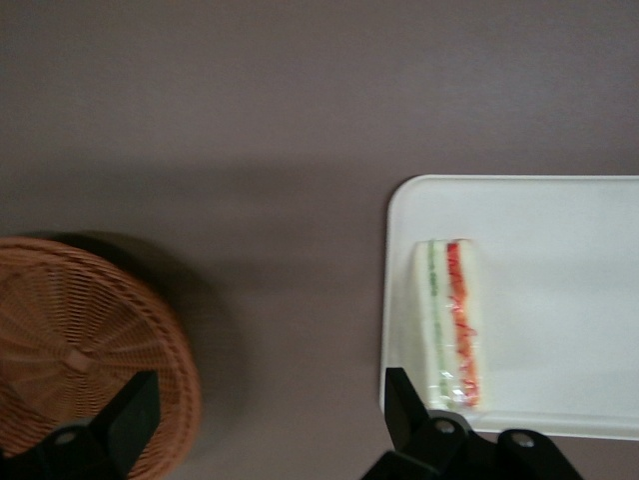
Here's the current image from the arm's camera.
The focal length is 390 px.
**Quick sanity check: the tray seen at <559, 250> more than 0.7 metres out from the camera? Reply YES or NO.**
NO

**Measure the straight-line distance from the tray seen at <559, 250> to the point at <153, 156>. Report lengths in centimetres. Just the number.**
38.7

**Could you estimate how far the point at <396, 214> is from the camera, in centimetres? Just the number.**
35.6

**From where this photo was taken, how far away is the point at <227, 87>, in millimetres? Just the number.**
339

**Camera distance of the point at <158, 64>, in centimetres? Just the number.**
33.8

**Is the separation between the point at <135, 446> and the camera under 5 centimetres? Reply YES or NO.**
NO

